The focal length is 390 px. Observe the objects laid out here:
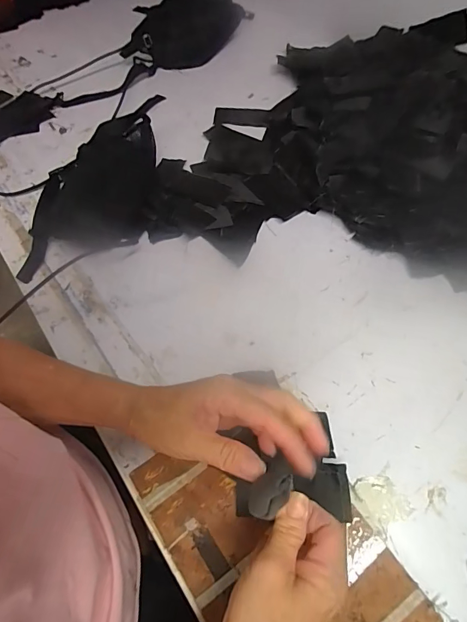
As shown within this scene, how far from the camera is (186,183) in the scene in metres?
0.663

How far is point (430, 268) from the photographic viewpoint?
577mm

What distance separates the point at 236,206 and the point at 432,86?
387 millimetres

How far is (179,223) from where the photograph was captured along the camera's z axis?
2.017ft

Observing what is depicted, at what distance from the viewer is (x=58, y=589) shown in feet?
0.964

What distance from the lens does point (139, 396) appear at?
0.919 ft

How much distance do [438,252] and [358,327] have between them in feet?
0.556

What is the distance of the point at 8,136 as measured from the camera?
776 mm

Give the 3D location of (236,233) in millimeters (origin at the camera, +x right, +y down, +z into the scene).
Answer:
(2, -123, 609)

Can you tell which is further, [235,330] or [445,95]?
[445,95]

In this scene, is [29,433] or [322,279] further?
[322,279]

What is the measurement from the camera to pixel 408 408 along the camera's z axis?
18.87 inches

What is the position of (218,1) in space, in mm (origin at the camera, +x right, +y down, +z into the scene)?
(-40, -735, 903)

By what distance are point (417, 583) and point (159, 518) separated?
25.1cm

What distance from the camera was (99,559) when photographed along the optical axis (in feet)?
1.162

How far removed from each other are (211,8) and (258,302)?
0.792m

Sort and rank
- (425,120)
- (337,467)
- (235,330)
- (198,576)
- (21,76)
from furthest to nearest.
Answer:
(21,76), (425,120), (235,330), (337,467), (198,576)

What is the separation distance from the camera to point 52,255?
59.7 cm

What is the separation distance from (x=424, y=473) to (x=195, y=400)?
31.4 cm

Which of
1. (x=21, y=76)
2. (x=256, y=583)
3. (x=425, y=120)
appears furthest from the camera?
(x=21, y=76)

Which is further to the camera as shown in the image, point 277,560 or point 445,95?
point 445,95

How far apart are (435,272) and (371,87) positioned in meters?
0.358

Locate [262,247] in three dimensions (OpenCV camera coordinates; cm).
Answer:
(4.2, -10.0, 60.5)
